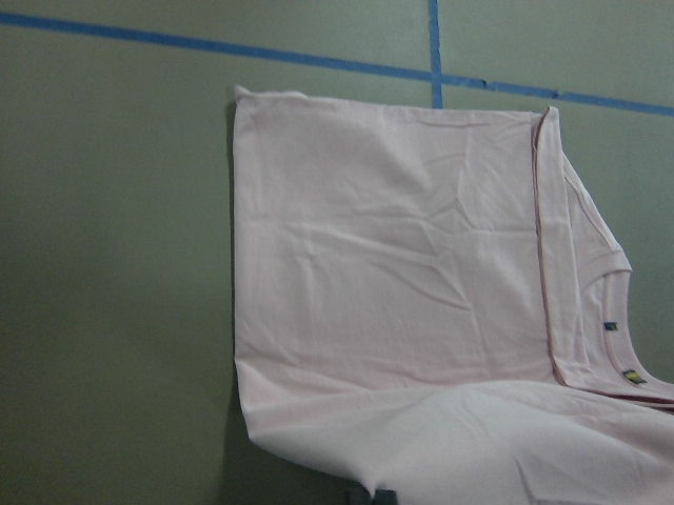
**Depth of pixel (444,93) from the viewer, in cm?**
Estimated at 45.1 cm.

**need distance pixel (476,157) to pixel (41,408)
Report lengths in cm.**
Somewhere around 40.0 cm.

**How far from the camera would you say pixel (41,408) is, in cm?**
It's about 33.8 cm away.

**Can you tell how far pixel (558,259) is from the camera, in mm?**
446 mm or so.

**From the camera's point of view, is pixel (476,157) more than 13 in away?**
Yes

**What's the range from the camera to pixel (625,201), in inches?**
About 18.7 in.

